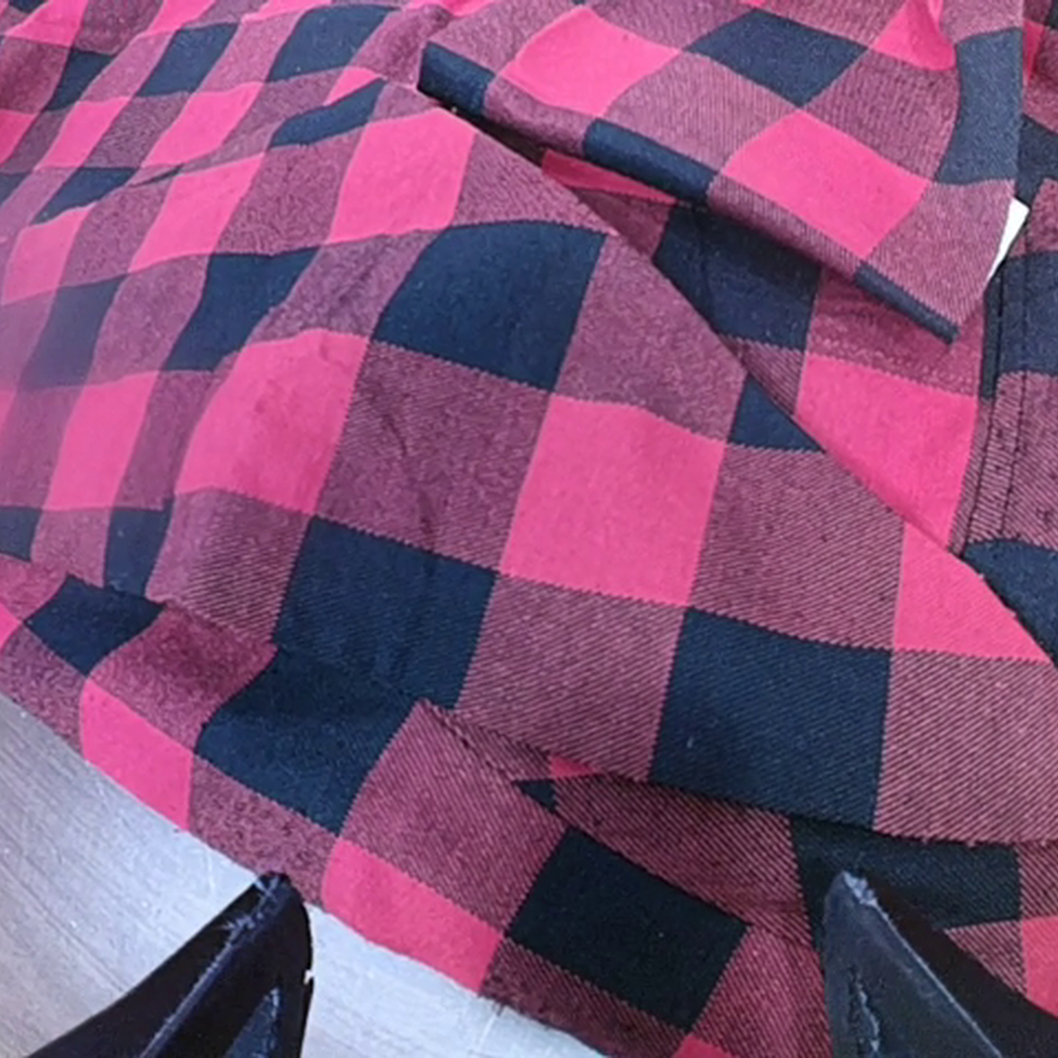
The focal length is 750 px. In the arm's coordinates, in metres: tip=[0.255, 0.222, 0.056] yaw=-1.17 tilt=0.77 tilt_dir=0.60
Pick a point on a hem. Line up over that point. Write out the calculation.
Hem: pixel (565, 884)
Going straight down, the gripper lands at: (600, 891)
Error right in the image ≈ -0.006 m
Error up in the image ≈ 0.000 m
Image right, in the arm's axes = (cos(yaw), sin(yaw)) = (cos(-1.17), sin(-1.17)) = (0.390, -0.921)
Image up, in the arm's axes = (-sin(yaw), cos(yaw)) = (0.921, 0.390)
Move = error right × image right + error up × image up = -0.006 × (0.390, -0.921) + 0.000 × (0.921, 0.390) = (-0.002, 0.006) m
New position = tip + move = (0.255, 0.222) + (-0.002, 0.006) = (0.253, 0.228) m
Length of the move = √((-0.002)² + 0.006²) = 0.006 m
Lined up to begin with (within 0.02 m)? 0.006 < 0.02, so yes
